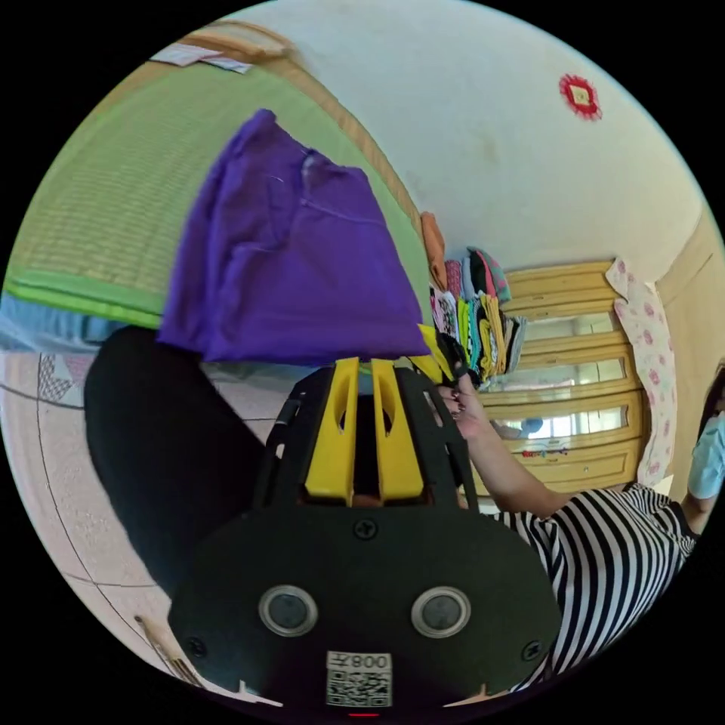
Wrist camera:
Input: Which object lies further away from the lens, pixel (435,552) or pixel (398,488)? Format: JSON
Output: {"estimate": "pixel (398,488)"}
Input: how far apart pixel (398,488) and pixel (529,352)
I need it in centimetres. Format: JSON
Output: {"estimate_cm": 202.1}
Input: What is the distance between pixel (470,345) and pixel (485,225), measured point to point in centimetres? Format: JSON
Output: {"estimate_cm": 102.0}
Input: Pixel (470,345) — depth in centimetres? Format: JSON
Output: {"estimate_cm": 91.8}
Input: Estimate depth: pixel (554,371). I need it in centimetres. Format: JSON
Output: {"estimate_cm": 135.3}
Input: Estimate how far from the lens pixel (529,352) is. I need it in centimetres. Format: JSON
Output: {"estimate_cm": 149.3}
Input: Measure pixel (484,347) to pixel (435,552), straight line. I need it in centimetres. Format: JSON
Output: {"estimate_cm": 100.9}
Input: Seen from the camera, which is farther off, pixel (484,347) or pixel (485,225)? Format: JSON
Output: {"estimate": "pixel (485,225)"}
